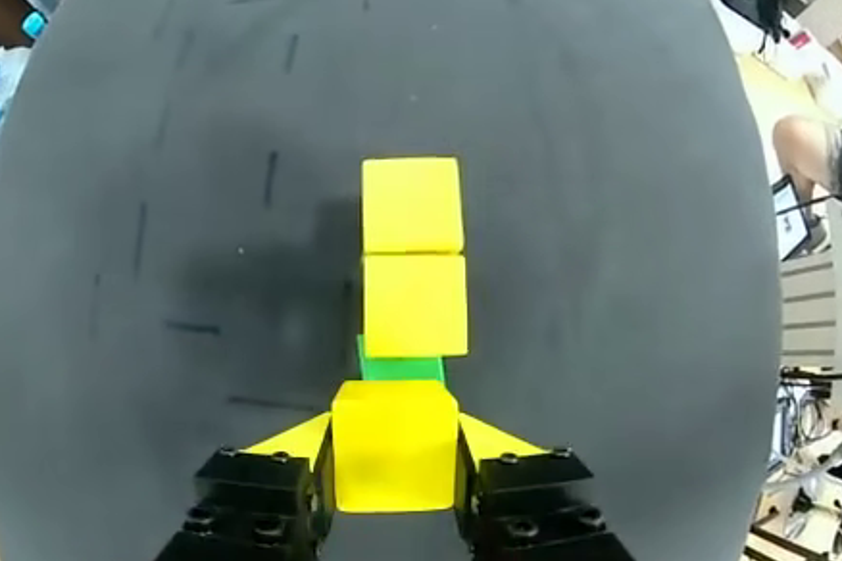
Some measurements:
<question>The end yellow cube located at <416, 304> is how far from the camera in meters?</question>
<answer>0.118 m</answer>
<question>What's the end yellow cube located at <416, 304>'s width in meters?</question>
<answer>0.030 m</answer>
